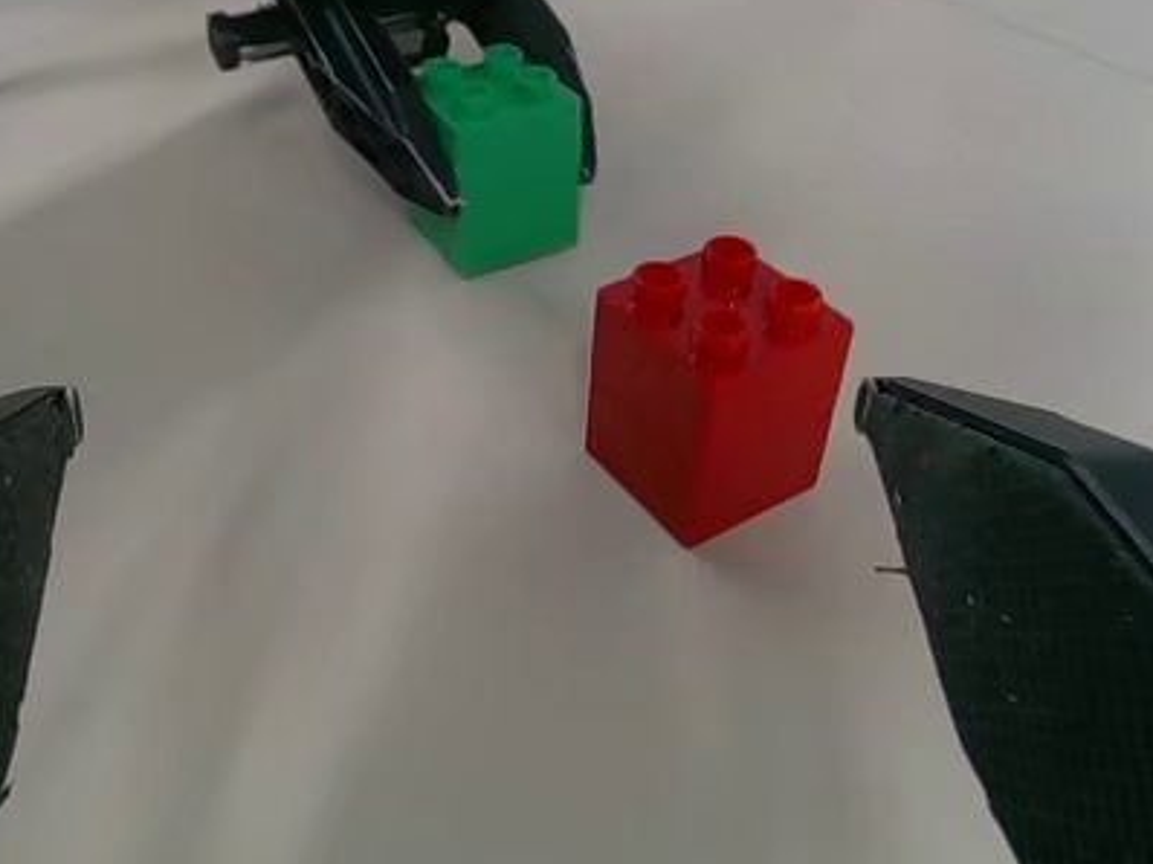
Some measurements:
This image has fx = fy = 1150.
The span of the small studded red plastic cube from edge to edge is 5.1 cm.
